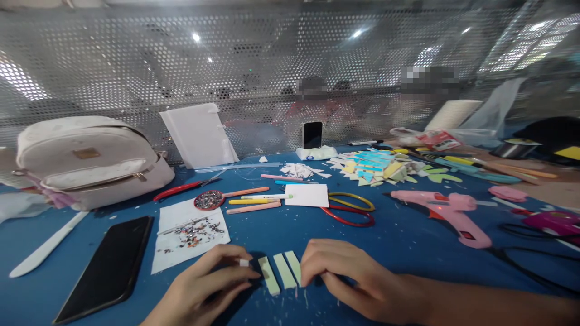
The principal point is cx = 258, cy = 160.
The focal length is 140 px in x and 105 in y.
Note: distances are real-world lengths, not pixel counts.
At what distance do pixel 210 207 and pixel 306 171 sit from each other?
295 mm

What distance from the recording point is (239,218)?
11.88 inches

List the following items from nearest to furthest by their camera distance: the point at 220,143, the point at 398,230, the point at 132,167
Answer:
the point at 398,230
the point at 132,167
the point at 220,143

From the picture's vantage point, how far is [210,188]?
0.400 m

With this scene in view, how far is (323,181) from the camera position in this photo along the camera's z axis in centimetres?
39.9

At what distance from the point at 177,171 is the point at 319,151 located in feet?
1.704

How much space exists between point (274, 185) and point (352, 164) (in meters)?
0.250

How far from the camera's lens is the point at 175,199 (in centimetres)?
36.8

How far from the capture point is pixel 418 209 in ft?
0.964

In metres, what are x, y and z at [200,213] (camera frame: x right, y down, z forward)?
(-0.132, 0.161, 0.321)

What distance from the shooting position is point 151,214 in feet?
1.086

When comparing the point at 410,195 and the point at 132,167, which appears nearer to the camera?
the point at 410,195

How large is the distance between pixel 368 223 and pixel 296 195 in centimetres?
14.7

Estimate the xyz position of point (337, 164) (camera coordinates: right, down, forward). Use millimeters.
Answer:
(260, 17, 465)

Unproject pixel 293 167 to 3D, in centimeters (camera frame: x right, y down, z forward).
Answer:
(11.4, 2.9, 45.7)

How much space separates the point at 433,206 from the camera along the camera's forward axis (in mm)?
249

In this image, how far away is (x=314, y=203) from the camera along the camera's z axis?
1.030 feet

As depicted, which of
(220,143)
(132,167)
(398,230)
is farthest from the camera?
(220,143)

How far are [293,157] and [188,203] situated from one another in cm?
39.3

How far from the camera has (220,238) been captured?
0.264 m

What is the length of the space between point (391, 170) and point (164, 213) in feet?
1.874

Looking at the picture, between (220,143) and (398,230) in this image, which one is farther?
(220,143)
